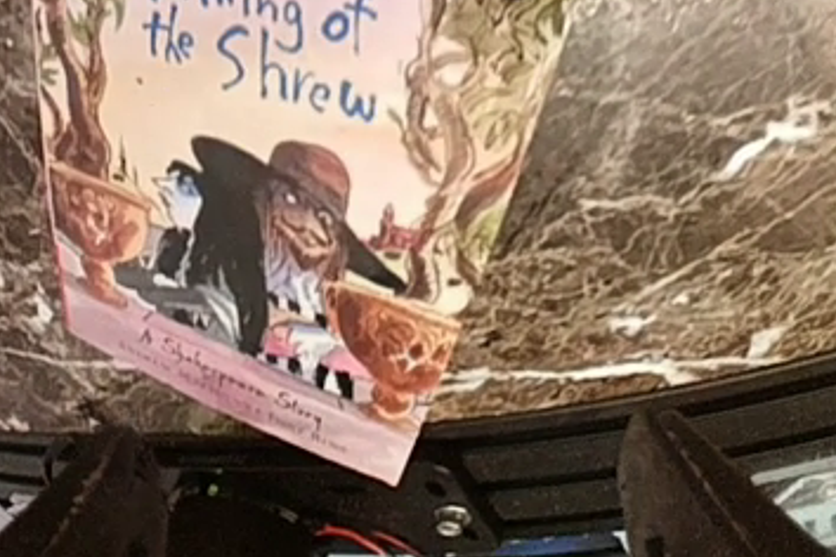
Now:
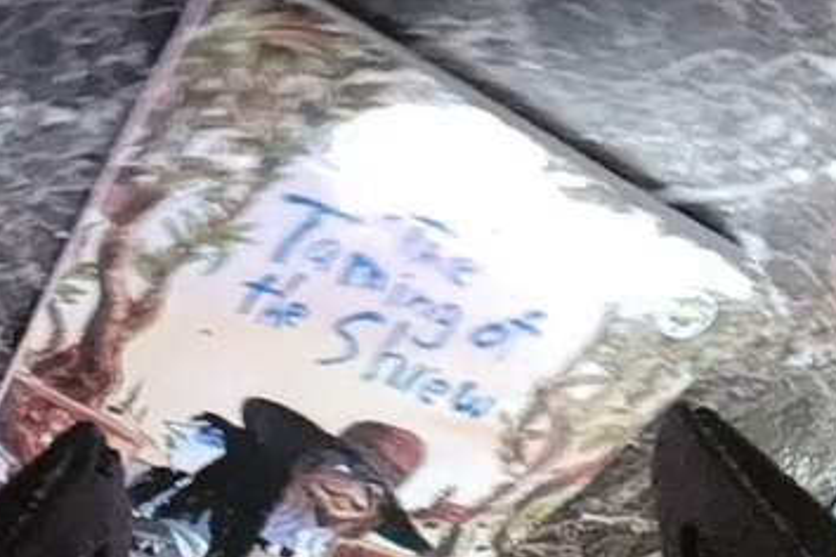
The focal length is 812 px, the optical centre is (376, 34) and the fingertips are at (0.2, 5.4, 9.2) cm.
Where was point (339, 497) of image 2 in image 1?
[303, 233]
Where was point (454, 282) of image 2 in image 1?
out of view
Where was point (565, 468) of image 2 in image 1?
[484, 171]
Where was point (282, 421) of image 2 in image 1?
[226, 156]
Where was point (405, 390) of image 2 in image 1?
[297, 101]
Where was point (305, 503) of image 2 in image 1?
[282, 245]
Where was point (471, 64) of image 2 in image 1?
out of view
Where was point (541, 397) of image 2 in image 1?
[416, 87]
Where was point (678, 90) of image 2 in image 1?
out of view
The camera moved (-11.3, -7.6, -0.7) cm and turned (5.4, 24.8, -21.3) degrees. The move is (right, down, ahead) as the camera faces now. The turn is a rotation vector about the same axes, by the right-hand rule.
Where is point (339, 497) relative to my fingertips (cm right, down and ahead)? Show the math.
Match in image 1: (303, 233)
Lens distortion: large, but it mostly cancels out here
Without the rotation = (303, 233) rotated by (-5.4, -24.8, 21.3) degrees = (-196, 235)
Parallax in x = -196 − 339 = -535 px
Pixels from centre = -196 − 376 = -572 px
Depth = (focal length × move right − pixels from centre × move ahead) / parallax = (812 × (-11.3) − (-572) × (-0.7)) / (-535) = (-9175.6 − 400.4) / (-535) = -9576 / (-535) = 17.9 cm
Right of the camera ≈ -0.9 cm
Down from the camera ≈ 11.5 cm
Offset = (right, down, depth) − fingertips = (-0.9, 11.5, 17.9) − (0.2, 5.4, 9.2) = (-1.1, 6.1, 8.7) cm
Between the fingers? no
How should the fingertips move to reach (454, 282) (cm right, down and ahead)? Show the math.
Match in image 1: out of view, so can't triangulate
Estimated depth ≈ 15.7 cm
Right of the camera ≈ 1.6 cm
Down from the camera ≈ 5.0 cm
Offset = (right, down, depth) − fingertips = (1.6, 5.0, 15.7) − (0.2, 5.4, 9.2) = (1.4, -0.4, 6.5) cm
Between the fingers? no
